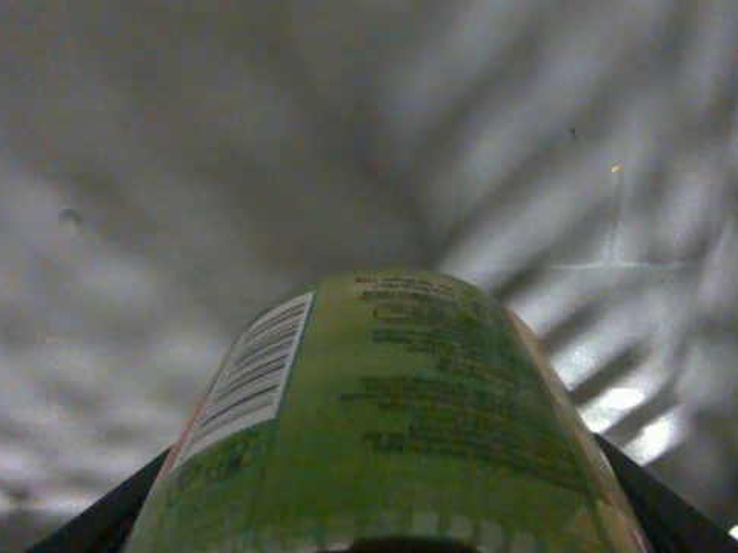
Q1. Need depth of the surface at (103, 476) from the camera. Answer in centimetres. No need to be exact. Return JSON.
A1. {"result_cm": 17}

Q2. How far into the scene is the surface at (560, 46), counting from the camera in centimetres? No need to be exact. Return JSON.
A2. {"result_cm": 11}

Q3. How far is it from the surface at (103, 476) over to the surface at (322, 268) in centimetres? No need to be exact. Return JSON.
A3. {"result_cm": 11}

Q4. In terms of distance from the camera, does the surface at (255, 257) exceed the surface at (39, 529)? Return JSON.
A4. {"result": false}

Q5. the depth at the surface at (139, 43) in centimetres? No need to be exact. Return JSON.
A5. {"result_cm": 11}

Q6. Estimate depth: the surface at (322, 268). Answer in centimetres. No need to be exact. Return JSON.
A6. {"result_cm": 13}

